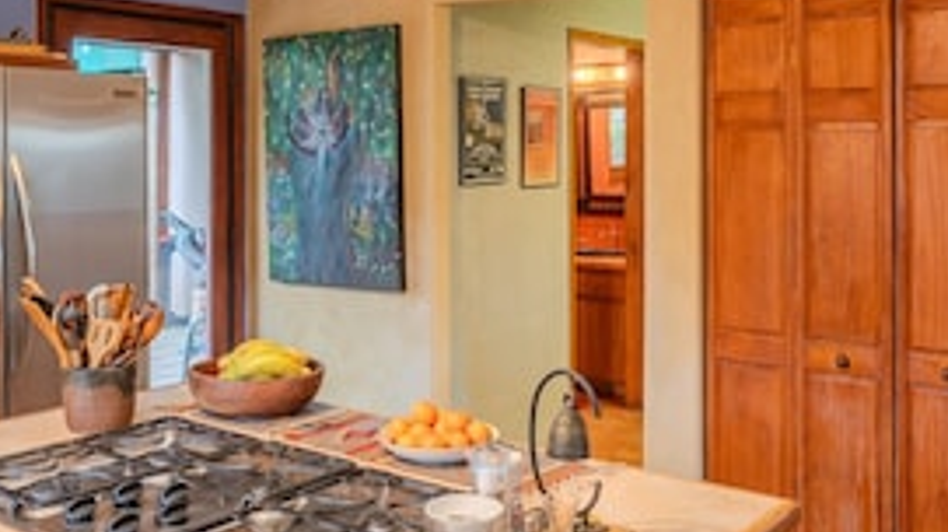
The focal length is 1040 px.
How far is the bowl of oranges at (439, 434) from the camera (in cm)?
191.2
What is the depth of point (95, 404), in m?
2.122
